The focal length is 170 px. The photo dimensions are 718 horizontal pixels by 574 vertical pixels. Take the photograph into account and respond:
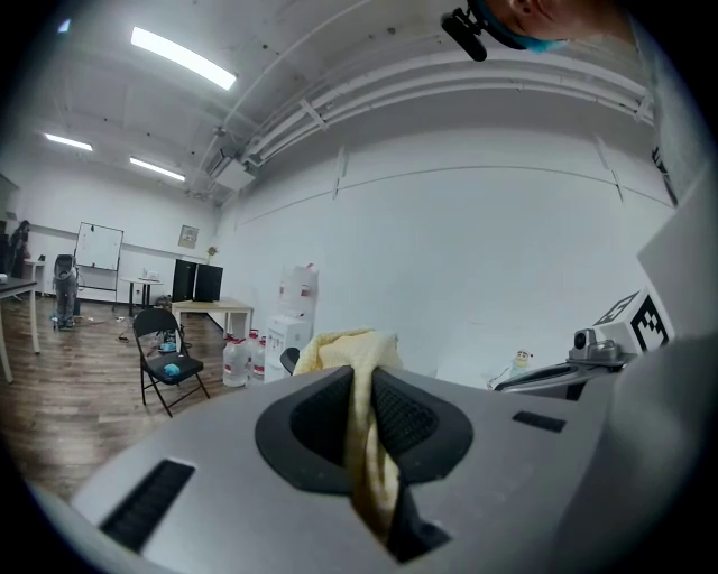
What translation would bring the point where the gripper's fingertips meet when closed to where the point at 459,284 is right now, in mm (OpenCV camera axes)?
(612, -59, 866)

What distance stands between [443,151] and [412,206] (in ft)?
1.87

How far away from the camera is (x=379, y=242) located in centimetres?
128.0

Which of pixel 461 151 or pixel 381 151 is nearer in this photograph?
pixel 461 151

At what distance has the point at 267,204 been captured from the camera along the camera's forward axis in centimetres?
226.1

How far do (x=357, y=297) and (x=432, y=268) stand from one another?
1.962 feet

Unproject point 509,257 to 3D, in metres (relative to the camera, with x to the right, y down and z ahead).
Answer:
(0.910, -0.169, 0.832)

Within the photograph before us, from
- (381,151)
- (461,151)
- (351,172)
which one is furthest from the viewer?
(351,172)

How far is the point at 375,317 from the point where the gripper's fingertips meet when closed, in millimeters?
1145

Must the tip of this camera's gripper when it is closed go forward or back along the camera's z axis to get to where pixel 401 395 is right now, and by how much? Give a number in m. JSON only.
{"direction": "back", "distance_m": 0.030}

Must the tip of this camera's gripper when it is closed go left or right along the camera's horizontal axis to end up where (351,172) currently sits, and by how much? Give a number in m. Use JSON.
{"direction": "left", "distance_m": 0.089}

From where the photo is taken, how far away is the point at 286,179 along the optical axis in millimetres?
2096

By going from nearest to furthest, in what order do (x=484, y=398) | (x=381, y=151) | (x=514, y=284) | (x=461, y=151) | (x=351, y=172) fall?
(x=484, y=398) → (x=514, y=284) → (x=461, y=151) → (x=381, y=151) → (x=351, y=172)

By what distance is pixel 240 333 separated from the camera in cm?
228.5

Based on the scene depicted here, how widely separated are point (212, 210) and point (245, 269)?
301.4 cm

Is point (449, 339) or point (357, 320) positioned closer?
point (449, 339)

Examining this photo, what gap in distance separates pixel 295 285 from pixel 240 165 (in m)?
2.31

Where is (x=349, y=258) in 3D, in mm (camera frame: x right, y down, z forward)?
(-87, -222, 1401)

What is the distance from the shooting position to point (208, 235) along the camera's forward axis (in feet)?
11.63

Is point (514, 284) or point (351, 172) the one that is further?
point (351, 172)

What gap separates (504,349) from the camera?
79.2 cm

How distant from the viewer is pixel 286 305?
138.7 centimetres

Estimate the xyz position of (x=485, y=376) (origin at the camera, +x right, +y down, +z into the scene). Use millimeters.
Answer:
(746, 544, 809)

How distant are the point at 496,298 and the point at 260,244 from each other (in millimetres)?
2661

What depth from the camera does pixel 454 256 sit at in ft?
3.29

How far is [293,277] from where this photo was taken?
1.41 metres

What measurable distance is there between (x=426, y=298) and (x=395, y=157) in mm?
1250
